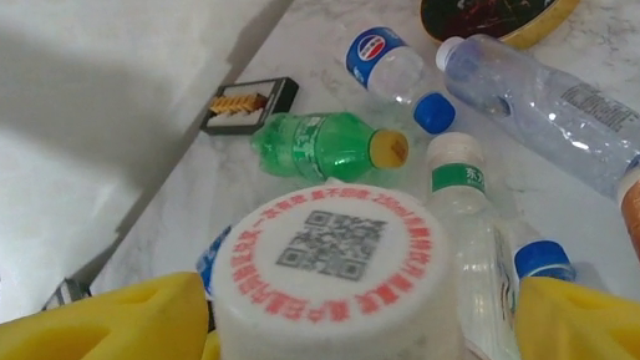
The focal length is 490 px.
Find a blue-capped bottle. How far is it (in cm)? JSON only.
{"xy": [380, 60], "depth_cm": 41.9}
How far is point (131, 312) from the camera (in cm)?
7.4
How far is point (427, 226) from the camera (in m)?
0.079
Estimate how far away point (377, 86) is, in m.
0.419
